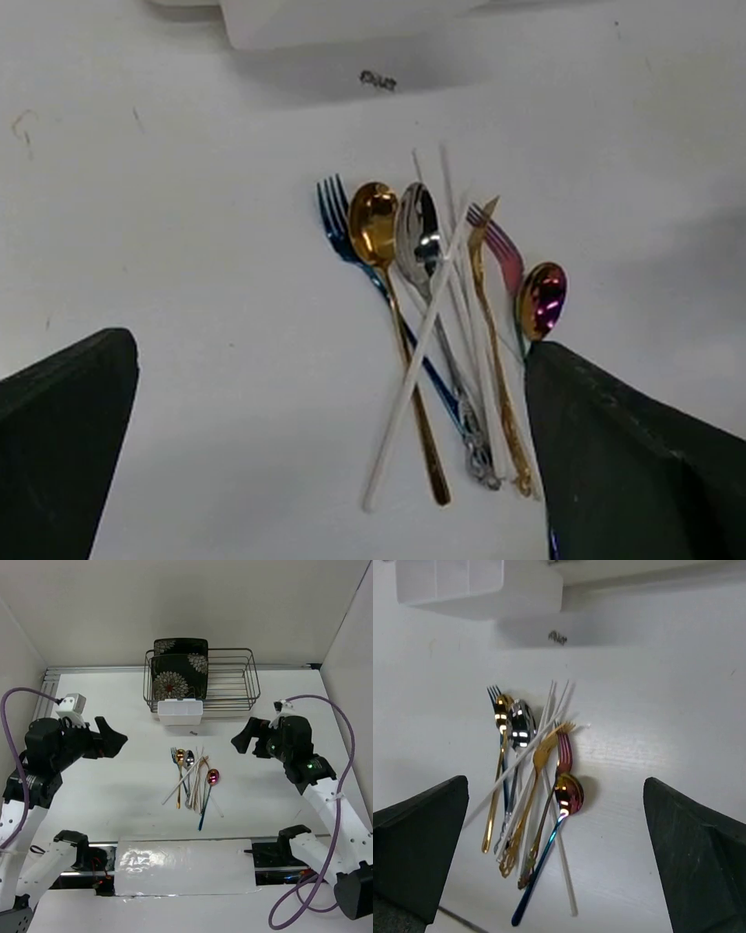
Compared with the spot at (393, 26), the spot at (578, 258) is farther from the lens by 10.8 cm.
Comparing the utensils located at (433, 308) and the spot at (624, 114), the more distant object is the spot at (624, 114).
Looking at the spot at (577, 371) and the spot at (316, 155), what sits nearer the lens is the spot at (577, 371).
